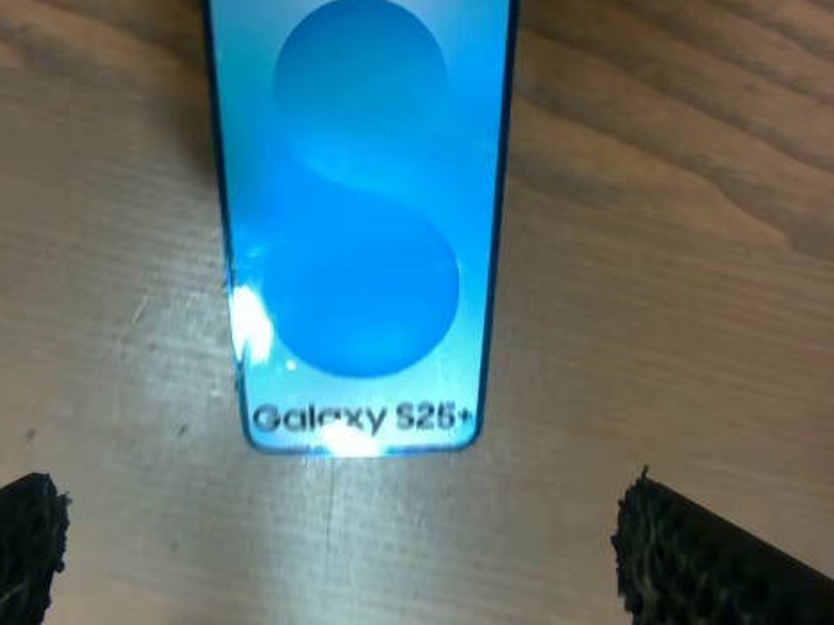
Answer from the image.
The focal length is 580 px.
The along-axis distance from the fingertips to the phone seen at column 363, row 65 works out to 8.4 centimetres.
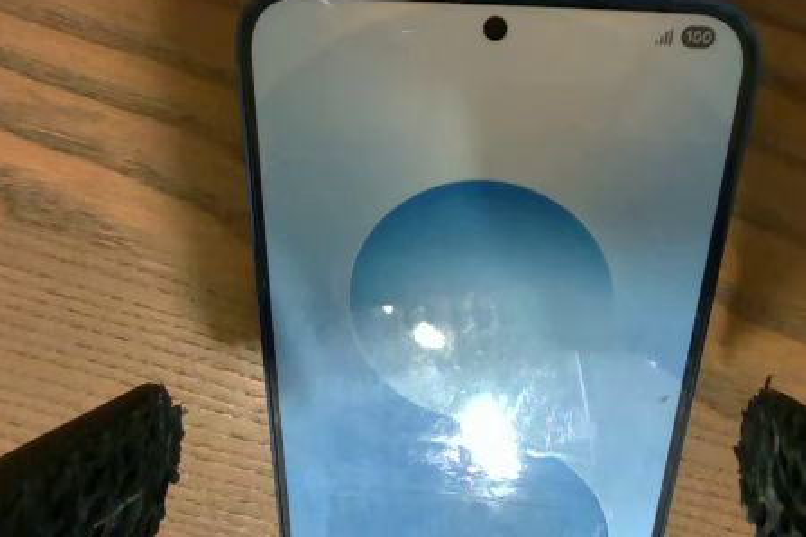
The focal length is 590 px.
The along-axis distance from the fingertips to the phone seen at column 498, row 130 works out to 1.5 centimetres.
